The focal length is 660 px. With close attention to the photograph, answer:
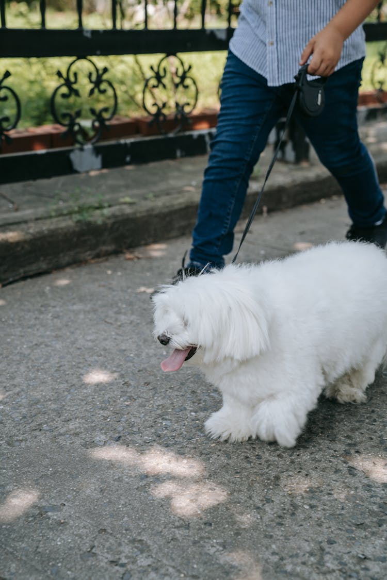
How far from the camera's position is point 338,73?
126 inches

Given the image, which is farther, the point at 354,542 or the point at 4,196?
the point at 4,196

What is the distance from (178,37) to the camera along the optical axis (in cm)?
462

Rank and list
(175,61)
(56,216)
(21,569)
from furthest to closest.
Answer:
(175,61)
(56,216)
(21,569)

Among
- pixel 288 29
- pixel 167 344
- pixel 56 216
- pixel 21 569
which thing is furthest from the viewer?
pixel 56 216

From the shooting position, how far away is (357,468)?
2.32 metres

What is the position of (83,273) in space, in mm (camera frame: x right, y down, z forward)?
(-663, -100, 4012)

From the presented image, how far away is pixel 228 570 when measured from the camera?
72.4 inches

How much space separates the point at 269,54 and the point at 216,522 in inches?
84.4

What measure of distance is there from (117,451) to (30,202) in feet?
8.21

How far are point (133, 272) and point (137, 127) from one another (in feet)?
5.90

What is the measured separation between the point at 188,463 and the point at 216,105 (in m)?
5.01

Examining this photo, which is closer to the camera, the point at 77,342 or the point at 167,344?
the point at 167,344

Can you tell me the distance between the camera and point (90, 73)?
14.2ft

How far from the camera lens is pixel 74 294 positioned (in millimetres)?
3738

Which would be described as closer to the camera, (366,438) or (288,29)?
(366,438)

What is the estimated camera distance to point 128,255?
427 cm

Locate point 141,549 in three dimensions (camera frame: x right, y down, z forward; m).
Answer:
(-0.15, 0.75, 1.92)

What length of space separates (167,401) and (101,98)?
4771 mm

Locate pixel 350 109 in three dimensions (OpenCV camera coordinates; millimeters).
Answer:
(777, -899, 3289)

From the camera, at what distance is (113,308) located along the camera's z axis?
11.8ft

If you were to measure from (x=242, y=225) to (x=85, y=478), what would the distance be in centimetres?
292

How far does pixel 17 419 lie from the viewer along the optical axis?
8.51ft
